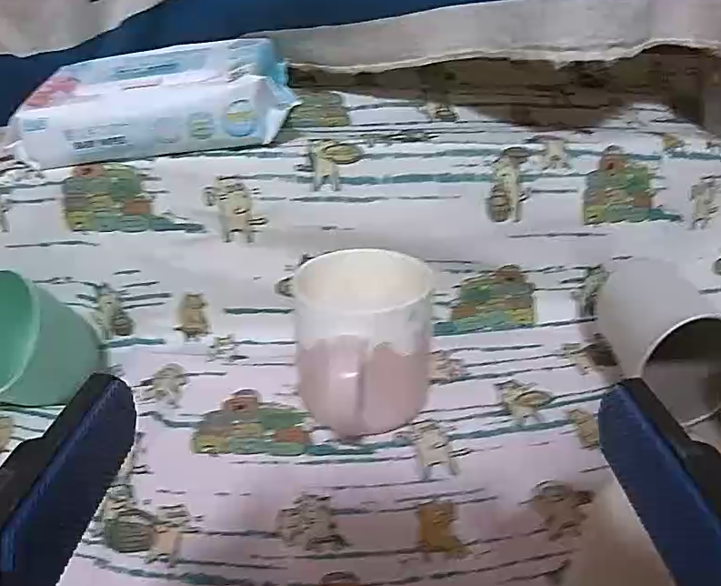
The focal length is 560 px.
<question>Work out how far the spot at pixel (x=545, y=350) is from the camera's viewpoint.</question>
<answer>From the viewpoint of this photo, the spot at pixel (x=545, y=350) is 415 mm away.</answer>
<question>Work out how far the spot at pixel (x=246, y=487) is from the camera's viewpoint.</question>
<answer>From the viewpoint of this photo, the spot at pixel (x=246, y=487) is 298 mm away.</answer>
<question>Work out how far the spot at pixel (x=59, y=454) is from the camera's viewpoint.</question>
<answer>From the viewpoint of this photo, the spot at pixel (x=59, y=454) is 83 mm away.</answer>
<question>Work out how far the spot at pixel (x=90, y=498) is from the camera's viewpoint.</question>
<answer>From the viewpoint of this photo, the spot at pixel (x=90, y=498) is 91 mm away.</answer>
